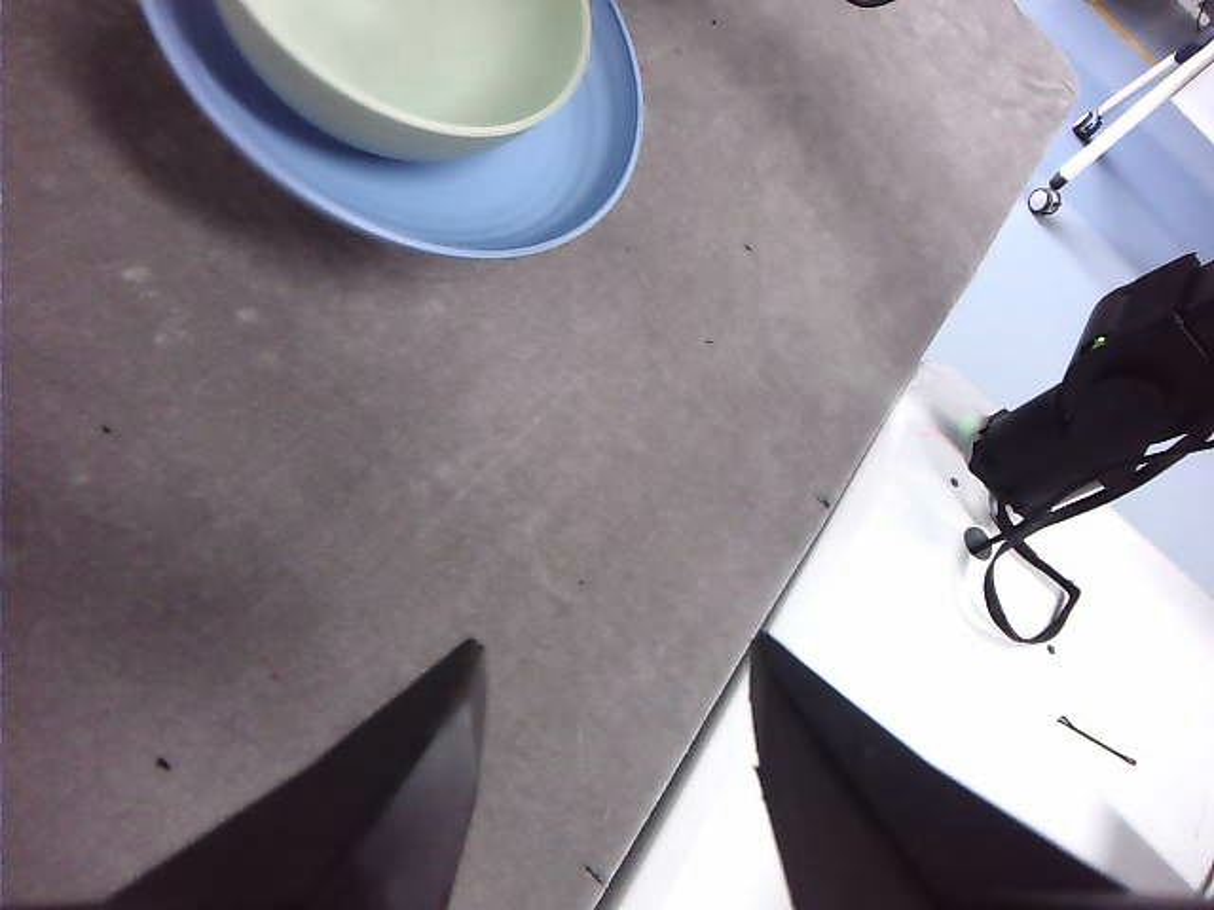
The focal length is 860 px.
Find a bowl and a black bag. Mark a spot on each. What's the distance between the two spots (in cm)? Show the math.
Bowl: pixel (408, 65), depth ~ 40.4 cm
Black bag: pixel (1110, 399), depth ~ 42.3 cm
Offset across the image ~ 37.2 cm
Depth offset = 42.3 - 40.4 = 1.9 cm
Total distance = sqrt(offset across the image**2 + depth offset**2) = sqrt(37.2**2 + 1.9**2) = 37.2 cm
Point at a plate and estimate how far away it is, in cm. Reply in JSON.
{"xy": [515, 181], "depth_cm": 39.6}
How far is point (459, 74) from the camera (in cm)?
40.1
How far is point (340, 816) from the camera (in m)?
0.08
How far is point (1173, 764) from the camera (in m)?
0.50
